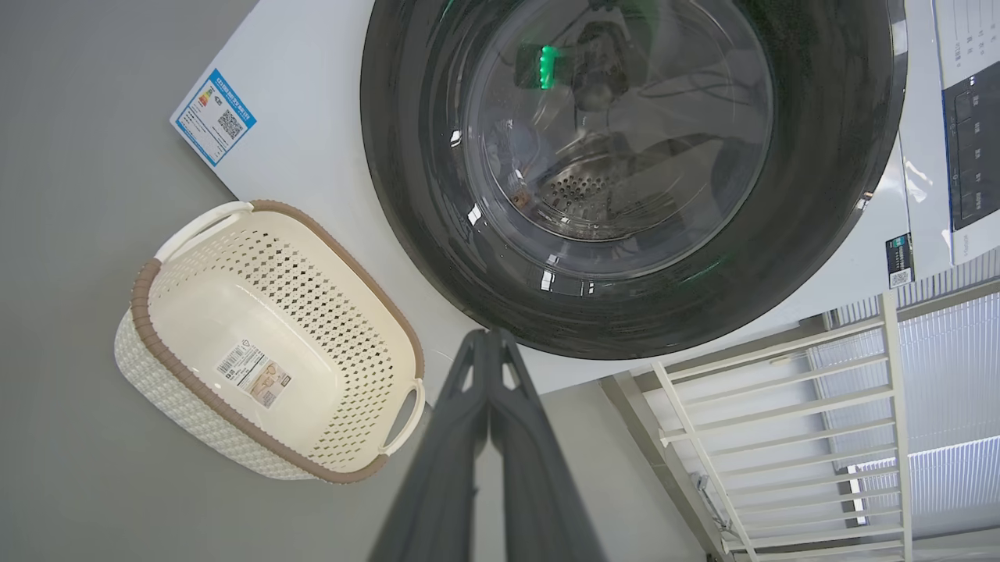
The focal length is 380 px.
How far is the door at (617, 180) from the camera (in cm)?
33.2
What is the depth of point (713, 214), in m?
0.373
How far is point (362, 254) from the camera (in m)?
0.488
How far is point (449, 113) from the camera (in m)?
0.371
